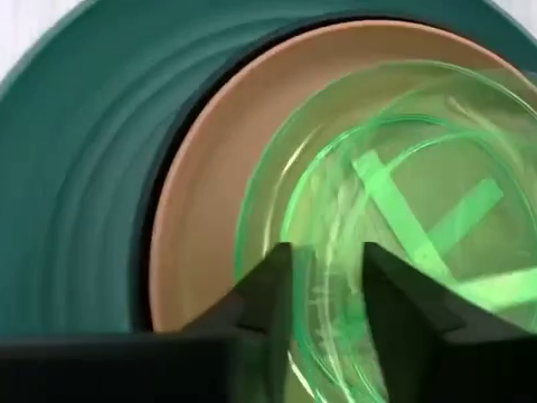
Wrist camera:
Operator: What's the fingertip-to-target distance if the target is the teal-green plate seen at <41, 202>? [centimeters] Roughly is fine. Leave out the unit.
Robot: 9
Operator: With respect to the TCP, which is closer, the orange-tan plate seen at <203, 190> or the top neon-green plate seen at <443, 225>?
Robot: orange-tan plate
